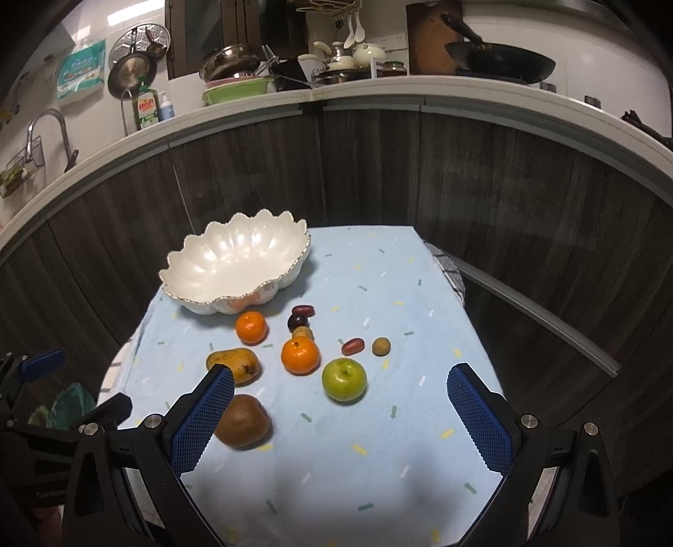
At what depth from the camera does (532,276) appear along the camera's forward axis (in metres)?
0.392

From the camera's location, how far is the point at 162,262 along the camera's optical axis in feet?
1.959

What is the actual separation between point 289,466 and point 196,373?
18.5 cm

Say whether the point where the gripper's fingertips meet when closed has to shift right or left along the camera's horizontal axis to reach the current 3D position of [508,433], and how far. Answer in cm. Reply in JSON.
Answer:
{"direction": "right", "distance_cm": 5.0}

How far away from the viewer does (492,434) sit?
0.064m

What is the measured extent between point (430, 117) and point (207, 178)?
1.821 ft

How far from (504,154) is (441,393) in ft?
1.284

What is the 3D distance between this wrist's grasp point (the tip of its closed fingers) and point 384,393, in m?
0.173

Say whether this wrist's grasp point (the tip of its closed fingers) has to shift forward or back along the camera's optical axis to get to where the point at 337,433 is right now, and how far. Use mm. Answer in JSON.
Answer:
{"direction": "forward", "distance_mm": 112}

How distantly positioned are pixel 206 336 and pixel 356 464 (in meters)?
0.283

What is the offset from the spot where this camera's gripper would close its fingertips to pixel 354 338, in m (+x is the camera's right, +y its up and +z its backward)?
(0.017, -0.025, -0.196)

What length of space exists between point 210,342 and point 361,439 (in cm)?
25.5

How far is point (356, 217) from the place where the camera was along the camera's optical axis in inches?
30.09

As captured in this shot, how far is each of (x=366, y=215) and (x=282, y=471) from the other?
656 mm

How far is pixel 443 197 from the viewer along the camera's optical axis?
1.599 feet

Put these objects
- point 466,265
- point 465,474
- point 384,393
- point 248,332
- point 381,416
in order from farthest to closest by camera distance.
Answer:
point 466,265, point 248,332, point 384,393, point 381,416, point 465,474

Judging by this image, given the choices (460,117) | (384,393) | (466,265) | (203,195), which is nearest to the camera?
(384,393)

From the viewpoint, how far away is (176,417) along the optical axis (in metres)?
0.066

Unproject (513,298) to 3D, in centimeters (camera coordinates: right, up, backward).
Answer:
(35.8, -1.7, -44.9)

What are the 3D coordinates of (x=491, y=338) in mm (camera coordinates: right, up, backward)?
(364, -117, -539)

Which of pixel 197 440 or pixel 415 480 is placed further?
pixel 415 480

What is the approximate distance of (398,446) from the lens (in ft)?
0.731

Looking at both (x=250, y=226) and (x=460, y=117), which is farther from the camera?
(x=250, y=226)

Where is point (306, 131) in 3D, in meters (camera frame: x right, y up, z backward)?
(-0.102, 0.481, -0.677)

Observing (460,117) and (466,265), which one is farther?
(466,265)

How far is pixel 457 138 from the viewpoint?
1.281ft

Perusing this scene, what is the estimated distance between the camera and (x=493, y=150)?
1.135ft
